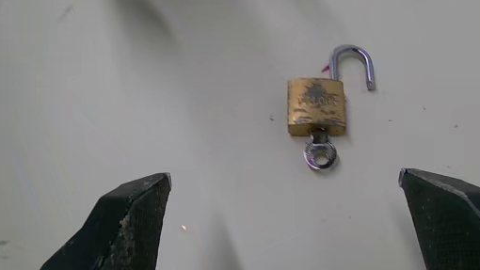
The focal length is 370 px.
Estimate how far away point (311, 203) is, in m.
0.138
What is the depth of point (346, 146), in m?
0.148
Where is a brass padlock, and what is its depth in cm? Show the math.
Pixel: (316, 98)
Edges: (289, 82), (345, 113)
Apparent size = sqrt((345 - 289)^2 + (113 - 82)^2) = 64 px
Real size: about 2.7 cm
Depth = focal length * real size / apparent size = 370 * 2.7 / 64 = 15.6 cm
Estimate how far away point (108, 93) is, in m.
0.174
